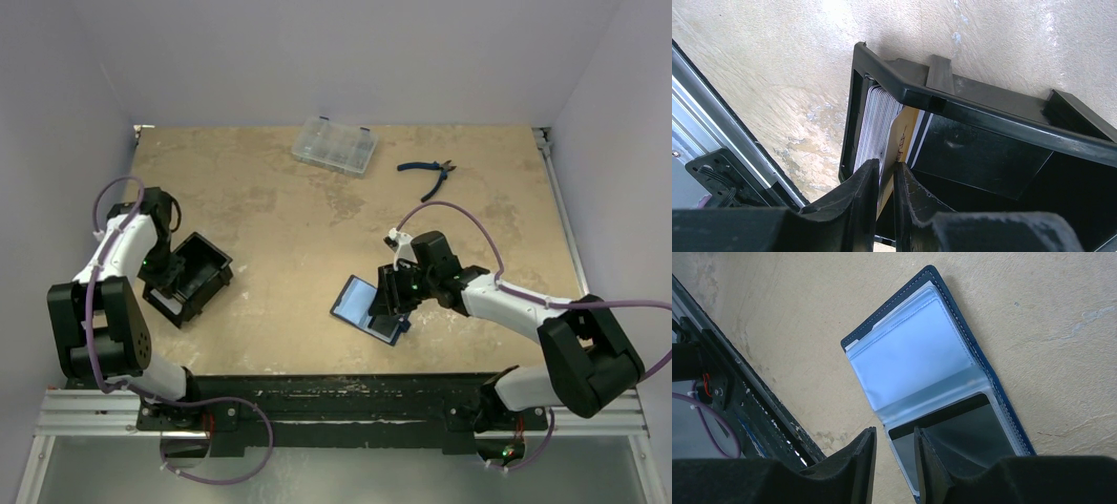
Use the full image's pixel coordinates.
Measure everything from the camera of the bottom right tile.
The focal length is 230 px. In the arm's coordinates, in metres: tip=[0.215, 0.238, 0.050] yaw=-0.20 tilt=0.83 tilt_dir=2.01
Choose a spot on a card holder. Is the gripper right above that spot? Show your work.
Card holder: at (918, 351)
Where the gripper would land: (916, 410)
Gap right in the picture ≈ 0.004 m
Gap up in the picture ≈ 0.045 m
Picture right, in the arm's axes = (cos(yaw), sin(yaw)) = (cos(-0.20), sin(-0.20)) = (0.980, -0.199)
Picture up, in the arm's axes = (-sin(yaw), cos(yaw)) = (0.199, 0.980)
Move = gap right × picture right + gap up × picture up = 0.004 × (0.980, -0.199) + 0.045 × (0.199, 0.980) = (0.013, 0.043) m
New position = tip + move = (0.215, 0.238) + (0.013, 0.043) = (0.228, 0.281) m
Length of the move = √(0.013² + 0.043²) = 0.045 m
Lined up (within 0.02 m)? 0.045 ≥ 0.02, so no
